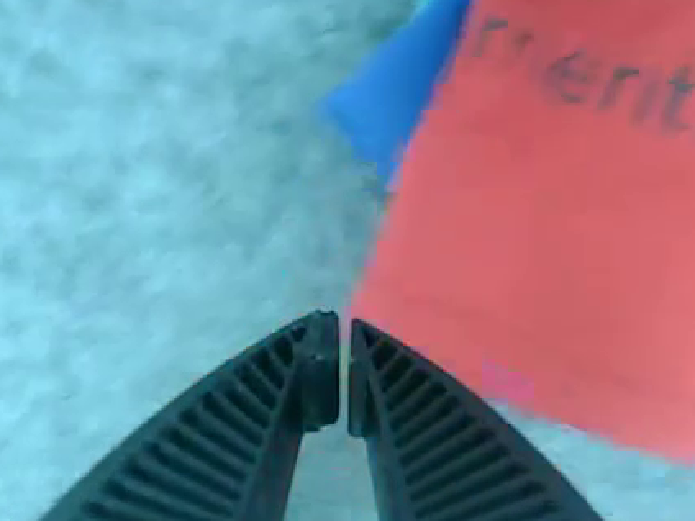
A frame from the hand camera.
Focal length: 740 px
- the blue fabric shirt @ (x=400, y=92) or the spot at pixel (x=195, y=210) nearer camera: blue fabric shirt @ (x=400, y=92)
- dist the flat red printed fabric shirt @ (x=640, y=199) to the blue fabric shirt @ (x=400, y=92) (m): 0.068
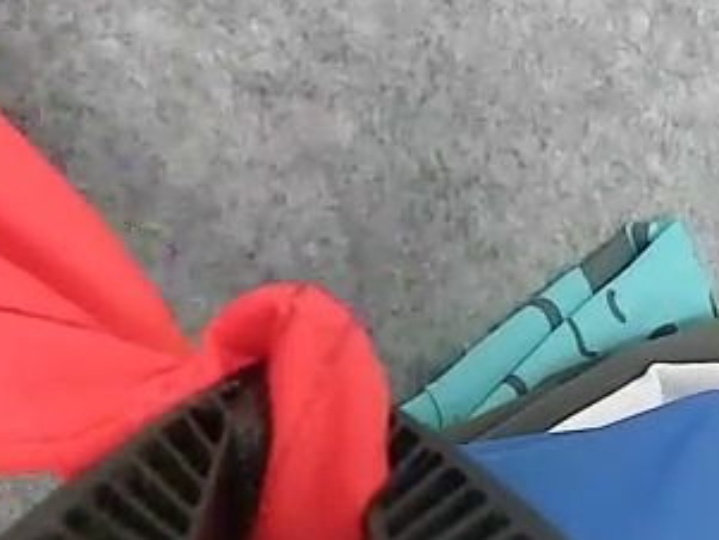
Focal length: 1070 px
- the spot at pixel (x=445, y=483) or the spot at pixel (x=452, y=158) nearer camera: spot at pixel (x=445, y=483)
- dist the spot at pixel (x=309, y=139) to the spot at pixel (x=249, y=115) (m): 0.017
